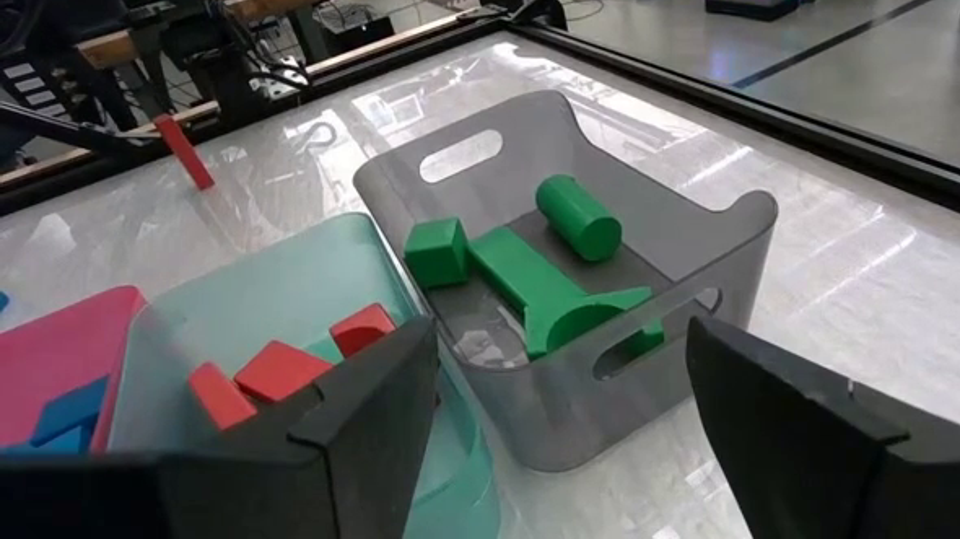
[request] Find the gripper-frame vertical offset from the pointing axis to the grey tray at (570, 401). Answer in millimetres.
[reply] Move 64 millimetres down.
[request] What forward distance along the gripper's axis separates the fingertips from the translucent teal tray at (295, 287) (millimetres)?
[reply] Roughly 171 millimetres ahead of the tips.
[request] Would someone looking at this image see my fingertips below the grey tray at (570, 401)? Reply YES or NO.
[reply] NO.
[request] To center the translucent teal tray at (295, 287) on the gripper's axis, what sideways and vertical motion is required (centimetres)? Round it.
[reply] It's 14 centimetres left and 7 centimetres down.
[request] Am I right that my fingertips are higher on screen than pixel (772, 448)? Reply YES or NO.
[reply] YES.
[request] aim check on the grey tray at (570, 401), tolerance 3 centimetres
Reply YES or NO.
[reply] NO
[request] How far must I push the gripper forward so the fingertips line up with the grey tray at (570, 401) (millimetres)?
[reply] That'd be 63 millimetres.
